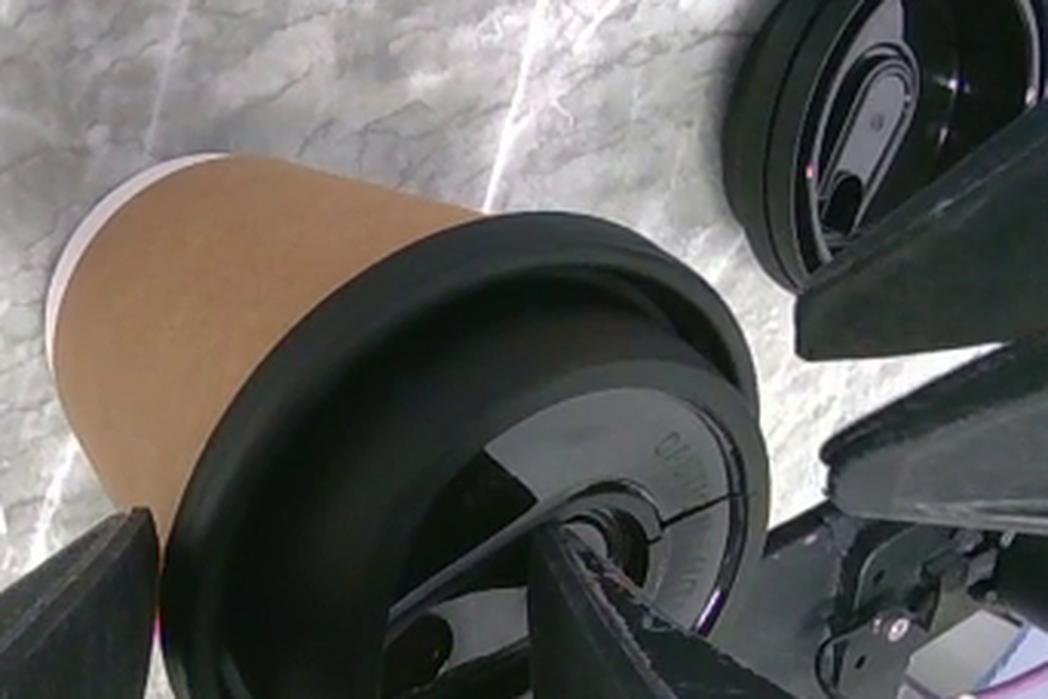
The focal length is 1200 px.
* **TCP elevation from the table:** 9.1 cm
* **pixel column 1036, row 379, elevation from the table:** 13.7 cm
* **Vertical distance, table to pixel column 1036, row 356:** 13.5 cm
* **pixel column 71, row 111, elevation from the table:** 0.0 cm
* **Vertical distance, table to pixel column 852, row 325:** 10.3 cm
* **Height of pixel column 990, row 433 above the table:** 13.5 cm
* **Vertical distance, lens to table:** 19.7 cm
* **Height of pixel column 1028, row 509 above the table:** 13.7 cm
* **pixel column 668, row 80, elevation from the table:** 0.0 cm
